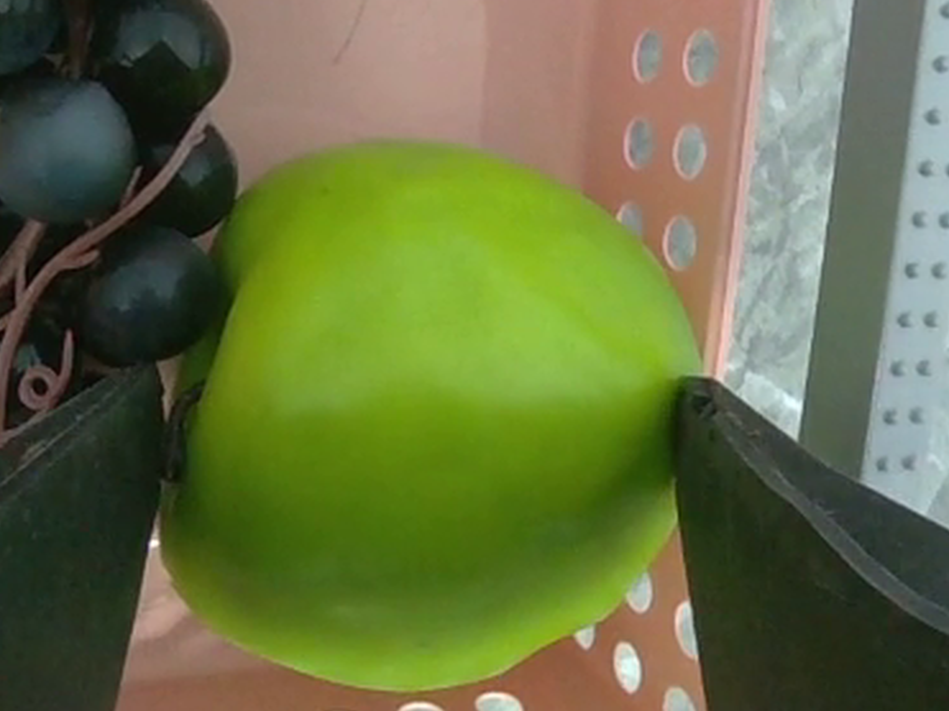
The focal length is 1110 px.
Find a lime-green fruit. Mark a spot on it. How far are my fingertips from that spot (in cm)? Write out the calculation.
Where the fingertips would meet: at (414, 401), depth ~ 14.9 cm
Lime-green fruit: at (418, 507), depth ~ 13.0 cm
Forward = object depth - fingertip depth = 13.0 - 14.9 = -1.9 cm
Right of the fingertips ~ 0.1 cm
Down from the fingertips ~ 1.0 cm
Total distance = sqrt(forward**2 + right**2 + down**2) = sqrt((-1.9)**2 + 0.1**2 + 1.0**2) = 2.1 cm
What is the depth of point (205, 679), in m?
0.20
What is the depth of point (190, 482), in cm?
13.8
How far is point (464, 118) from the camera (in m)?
0.20
